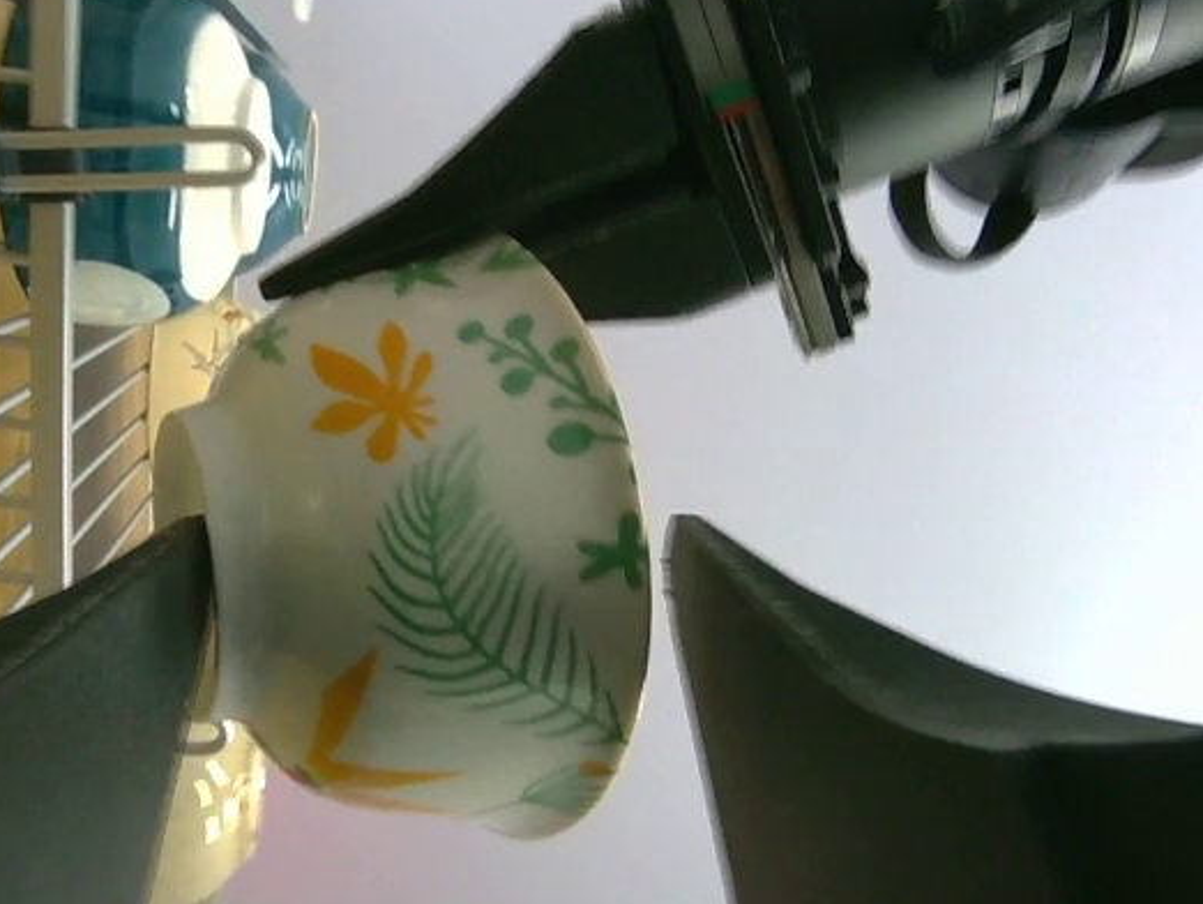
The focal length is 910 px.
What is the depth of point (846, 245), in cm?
16.6
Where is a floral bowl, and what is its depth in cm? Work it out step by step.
Pixel: (404, 457)
Edge pixels: (349, 282), (467, 816)
Span in pixels = √((467 − 349)² + (816 − 282)²) = 547 px
Actual span ≈ 8.9 cm
Depth = focal length × actual span / span in pixels = 910 × 8.9 / 547 = 14.8 cm
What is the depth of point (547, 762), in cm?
13.6
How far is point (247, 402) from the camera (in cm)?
14.5
